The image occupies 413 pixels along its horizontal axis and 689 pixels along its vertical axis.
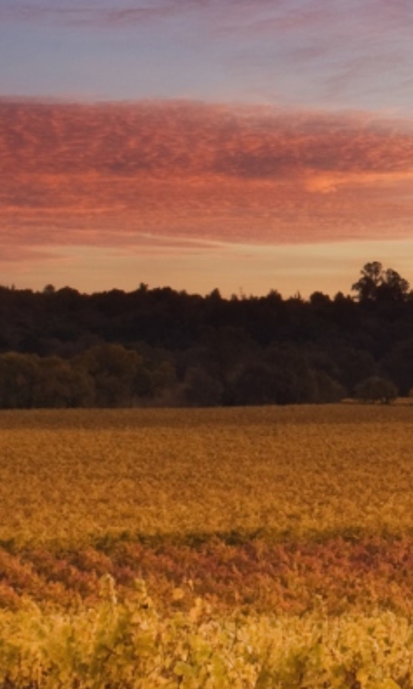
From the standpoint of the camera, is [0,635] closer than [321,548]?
Yes

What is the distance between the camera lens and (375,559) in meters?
37.7

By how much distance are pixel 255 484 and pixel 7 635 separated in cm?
3930

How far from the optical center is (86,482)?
188 ft

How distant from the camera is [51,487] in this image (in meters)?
55.5

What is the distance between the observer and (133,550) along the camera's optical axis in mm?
39940

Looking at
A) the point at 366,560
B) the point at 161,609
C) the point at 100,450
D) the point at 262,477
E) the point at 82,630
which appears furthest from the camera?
the point at 100,450

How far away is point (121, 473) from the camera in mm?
61539

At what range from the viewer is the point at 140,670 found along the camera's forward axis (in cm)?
1457

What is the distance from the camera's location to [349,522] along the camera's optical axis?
44.4 meters

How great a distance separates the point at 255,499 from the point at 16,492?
10.1 meters

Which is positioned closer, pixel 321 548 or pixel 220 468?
pixel 321 548

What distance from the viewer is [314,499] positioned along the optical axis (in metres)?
50.7

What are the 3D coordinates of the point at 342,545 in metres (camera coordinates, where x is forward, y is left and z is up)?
(40.58, -4.20, -6.16)

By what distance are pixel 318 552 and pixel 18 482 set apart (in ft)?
71.1

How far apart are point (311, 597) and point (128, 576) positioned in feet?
20.9

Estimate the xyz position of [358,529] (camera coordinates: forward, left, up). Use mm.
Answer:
(43507, -5024, -6095)

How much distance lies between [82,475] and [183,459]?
852 cm

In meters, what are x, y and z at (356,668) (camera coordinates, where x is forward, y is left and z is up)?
(14.49, -1.64, -3.52)

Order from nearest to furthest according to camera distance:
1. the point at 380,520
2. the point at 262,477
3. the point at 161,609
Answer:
the point at 161,609, the point at 380,520, the point at 262,477

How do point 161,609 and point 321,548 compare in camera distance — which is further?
point 321,548

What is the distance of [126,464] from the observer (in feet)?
214

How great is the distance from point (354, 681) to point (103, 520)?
31412 millimetres
